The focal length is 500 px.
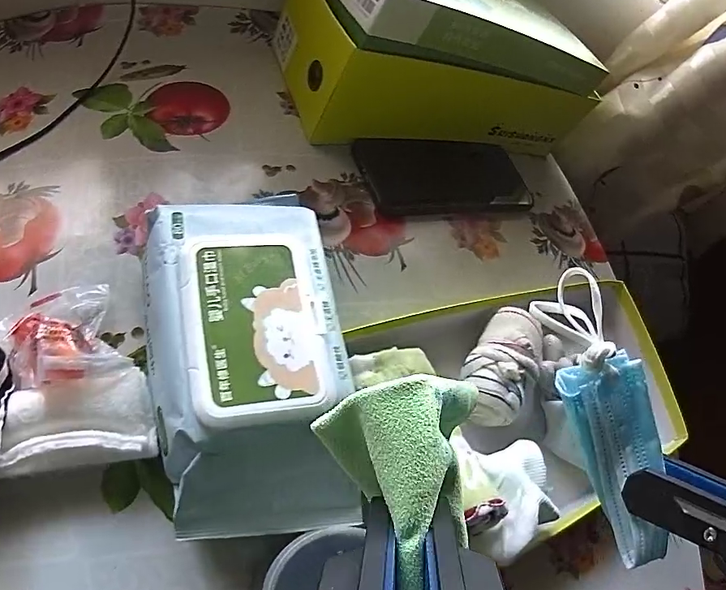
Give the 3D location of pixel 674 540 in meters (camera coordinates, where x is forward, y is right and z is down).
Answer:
(0.334, 0.273, 0.205)

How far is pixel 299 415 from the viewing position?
0.687ft

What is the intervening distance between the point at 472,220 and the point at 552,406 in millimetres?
172

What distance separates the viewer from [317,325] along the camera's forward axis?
0.768 ft

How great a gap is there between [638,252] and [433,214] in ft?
1.672

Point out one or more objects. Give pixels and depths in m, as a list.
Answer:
- green cloth [406,450]: 0.103 m

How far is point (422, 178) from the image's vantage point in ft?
1.299

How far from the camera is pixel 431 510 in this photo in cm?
9.9

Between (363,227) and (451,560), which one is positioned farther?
(363,227)

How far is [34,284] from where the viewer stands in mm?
253

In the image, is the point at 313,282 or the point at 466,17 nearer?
the point at 313,282

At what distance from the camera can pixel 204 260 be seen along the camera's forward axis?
23.0cm

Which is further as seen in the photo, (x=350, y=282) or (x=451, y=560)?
(x=350, y=282)

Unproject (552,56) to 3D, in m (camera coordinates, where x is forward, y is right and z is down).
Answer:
(0.358, 0.148, -0.203)

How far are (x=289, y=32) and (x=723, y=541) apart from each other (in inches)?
17.68

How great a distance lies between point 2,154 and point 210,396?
0.863ft

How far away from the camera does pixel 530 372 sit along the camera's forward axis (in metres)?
0.297

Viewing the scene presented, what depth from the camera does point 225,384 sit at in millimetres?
202
